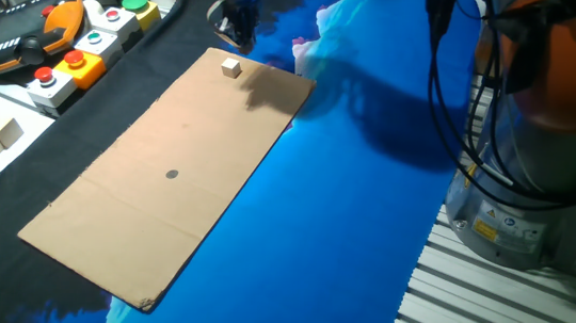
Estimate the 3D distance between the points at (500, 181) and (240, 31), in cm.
54.1
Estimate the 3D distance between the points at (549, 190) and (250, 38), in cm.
60.7
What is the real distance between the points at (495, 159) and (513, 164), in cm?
2.6
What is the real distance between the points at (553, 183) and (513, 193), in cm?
5.2
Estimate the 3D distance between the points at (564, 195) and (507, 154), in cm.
9.1
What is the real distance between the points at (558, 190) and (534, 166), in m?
0.043
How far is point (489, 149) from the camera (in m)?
0.704
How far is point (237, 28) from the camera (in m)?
0.950
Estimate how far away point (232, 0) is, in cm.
87.5
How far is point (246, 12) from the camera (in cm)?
93.7
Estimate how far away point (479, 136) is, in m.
0.741
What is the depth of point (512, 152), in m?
0.677
